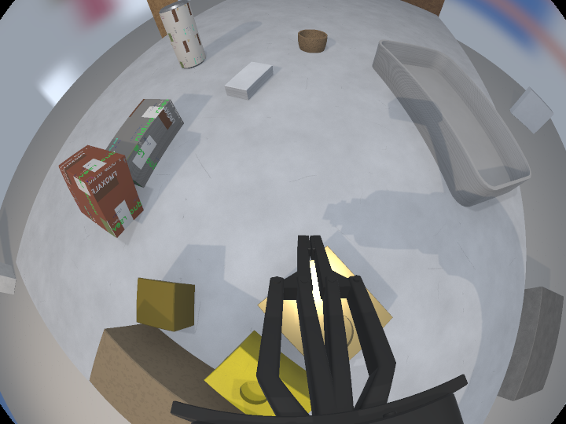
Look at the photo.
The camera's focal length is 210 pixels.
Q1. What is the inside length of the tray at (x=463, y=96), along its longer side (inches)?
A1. ~11.4 in

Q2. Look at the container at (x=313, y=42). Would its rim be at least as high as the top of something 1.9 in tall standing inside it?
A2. No

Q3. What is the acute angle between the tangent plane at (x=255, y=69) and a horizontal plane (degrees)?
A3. ~0 degrees

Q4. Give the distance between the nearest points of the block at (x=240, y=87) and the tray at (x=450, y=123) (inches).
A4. ~7.0 in

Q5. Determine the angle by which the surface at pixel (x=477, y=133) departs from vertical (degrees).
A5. ~90 degrees

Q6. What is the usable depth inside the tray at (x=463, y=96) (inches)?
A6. ~1.9 in

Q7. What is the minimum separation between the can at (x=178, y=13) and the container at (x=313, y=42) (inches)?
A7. ~6.9 in

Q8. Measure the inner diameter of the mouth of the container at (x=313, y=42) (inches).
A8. ~1.9 in

